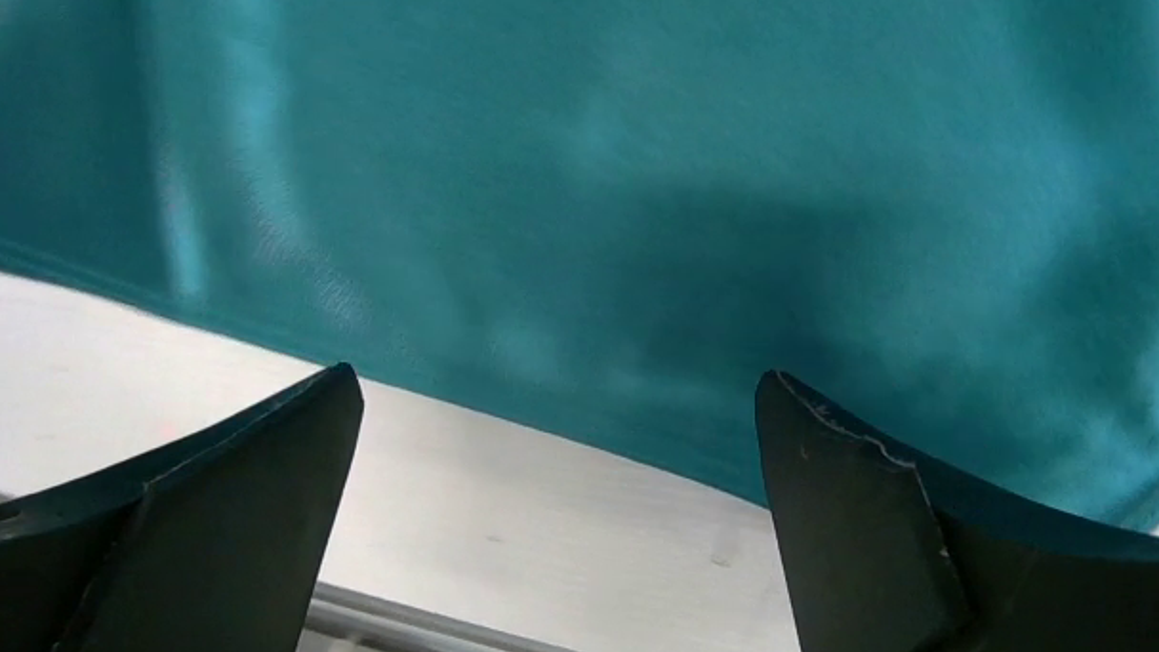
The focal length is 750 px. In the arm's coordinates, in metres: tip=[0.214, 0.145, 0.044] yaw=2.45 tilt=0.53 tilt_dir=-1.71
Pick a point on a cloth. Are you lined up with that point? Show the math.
Cloth: at (563, 134)
Spot straight below the gripper: (598, 327)
Error right in the picture ≈ -0.009 m
Error up in the picture ≈ 0.045 m
Picture right, in the arm's axes = (cos(yaw), sin(yaw)) = (cos(2.45), sin(2.45)) = (-0.770, 0.638)
Picture up, in the arm's axes = (-sin(yaw), cos(yaw)) = (-0.638, -0.770)
Move = error right · picture right + error up · picture up = -0.009 · (-0.770, 0.638) + 0.045 · (-0.638, -0.770) = (-0.022, -0.040) m
Goal = tip + move = (0.214, 0.145) + (-0.022, -0.040) = (0.192, 0.105) m
Length of the move = √((-0.022)² + (-0.040)²) = 0.046 m
Lined up (within 0.02 m)? 0.046 ≥ 0.02, so no
